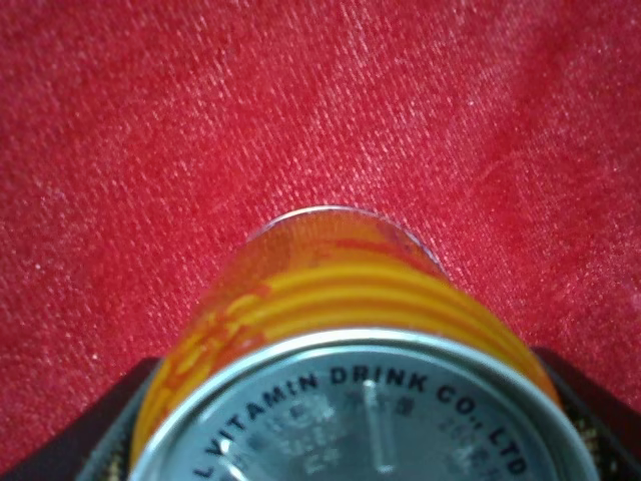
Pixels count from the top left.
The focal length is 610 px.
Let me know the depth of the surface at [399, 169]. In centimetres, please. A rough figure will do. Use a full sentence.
Looking through the camera, the surface at [399, 169] is about 16 centimetres away.
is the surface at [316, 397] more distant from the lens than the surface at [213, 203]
No.
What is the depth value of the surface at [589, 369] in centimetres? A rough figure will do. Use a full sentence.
The distance between the camera and the surface at [589, 369] comes out to 17 centimetres.
